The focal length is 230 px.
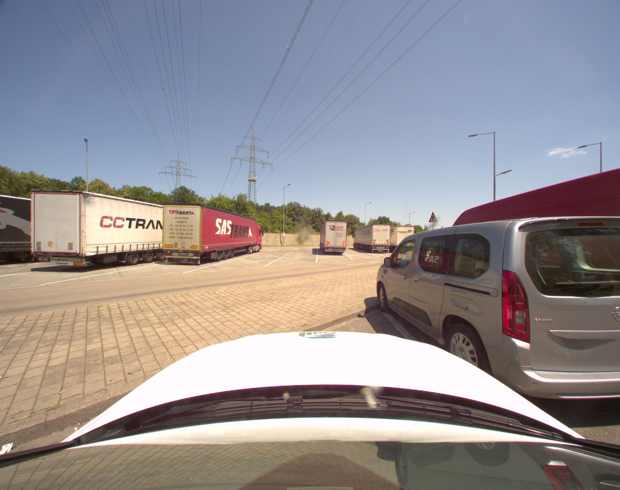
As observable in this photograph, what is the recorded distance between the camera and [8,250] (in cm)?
1342

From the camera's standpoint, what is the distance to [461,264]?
3.08 meters

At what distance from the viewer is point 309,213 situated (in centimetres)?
6017

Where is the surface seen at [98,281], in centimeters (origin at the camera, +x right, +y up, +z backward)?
(-909, -158, -978)

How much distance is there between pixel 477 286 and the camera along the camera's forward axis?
7.60ft

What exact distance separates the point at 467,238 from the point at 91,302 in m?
8.33

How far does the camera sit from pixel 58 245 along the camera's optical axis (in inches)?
451

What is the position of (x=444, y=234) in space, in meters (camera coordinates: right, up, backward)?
(1.71, 0.12, -3.06)

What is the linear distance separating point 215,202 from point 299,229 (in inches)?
794

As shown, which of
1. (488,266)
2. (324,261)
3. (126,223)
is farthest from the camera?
(324,261)

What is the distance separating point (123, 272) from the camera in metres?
12.0

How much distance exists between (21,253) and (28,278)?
7.17 metres

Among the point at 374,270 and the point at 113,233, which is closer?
the point at 374,270

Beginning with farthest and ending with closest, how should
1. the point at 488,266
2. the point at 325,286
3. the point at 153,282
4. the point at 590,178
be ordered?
the point at 153,282 → the point at 325,286 → the point at 590,178 → the point at 488,266

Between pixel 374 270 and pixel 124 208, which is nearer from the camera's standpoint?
pixel 374 270

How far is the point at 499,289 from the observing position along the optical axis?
2.06 m

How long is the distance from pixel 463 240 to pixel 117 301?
7.80m

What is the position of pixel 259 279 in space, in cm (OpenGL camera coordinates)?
(-229, -147, -964)

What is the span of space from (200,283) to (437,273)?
8.20m

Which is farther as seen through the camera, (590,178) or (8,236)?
(8,236)

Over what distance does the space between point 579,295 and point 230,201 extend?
47.3 m

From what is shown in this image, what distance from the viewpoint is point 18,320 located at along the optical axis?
166 inches

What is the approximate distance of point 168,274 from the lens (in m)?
11.8
